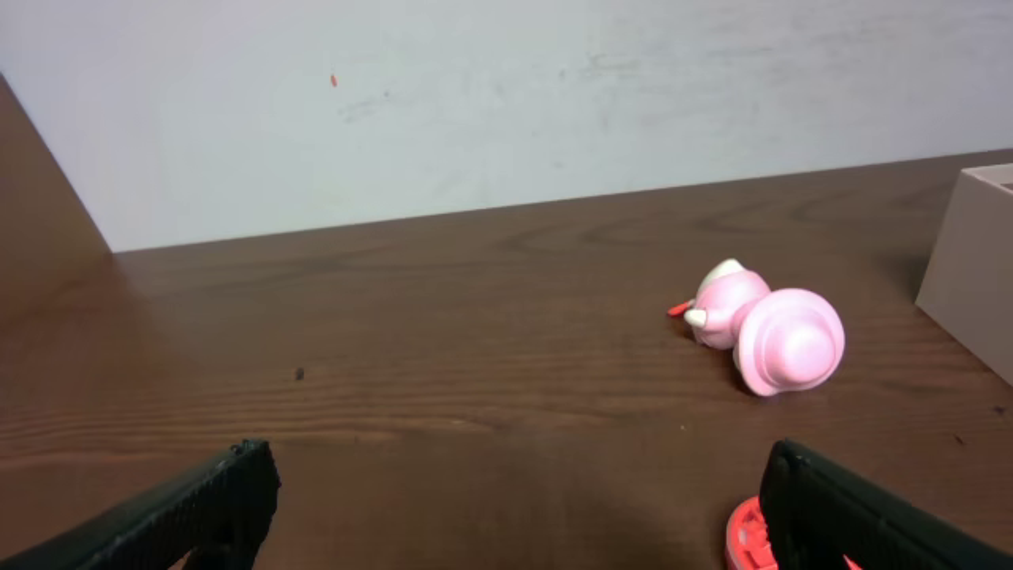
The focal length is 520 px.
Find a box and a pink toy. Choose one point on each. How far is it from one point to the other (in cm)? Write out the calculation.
Box: at (966, 295), depth ≈ 32.1 cm
Pink toy: at (782, 330), depth ≈ 29.3 cm
Difference in the image plane ≈ 13.4 cm
Depth difference = 32.1 - 29.3 = 2.8 cm
Distance = √(difference in the image plane² + depth difference²) = √(13.4² + 2.8²) = 13.7 cm
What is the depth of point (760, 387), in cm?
30.7
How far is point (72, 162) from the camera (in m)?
0.609
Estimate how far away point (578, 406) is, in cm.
33.3
